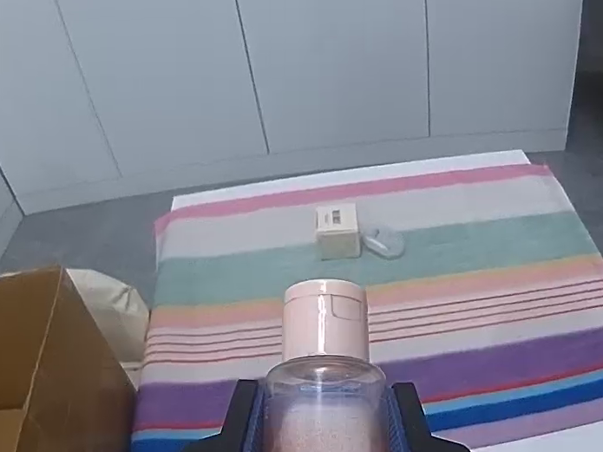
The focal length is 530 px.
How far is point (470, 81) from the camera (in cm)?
138.2
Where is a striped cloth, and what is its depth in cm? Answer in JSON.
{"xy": [499, 310], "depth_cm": 57.5}
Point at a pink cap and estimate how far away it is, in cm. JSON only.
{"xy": [325, 314], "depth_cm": 11.9}
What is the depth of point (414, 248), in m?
0.659
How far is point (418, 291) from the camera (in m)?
0.609
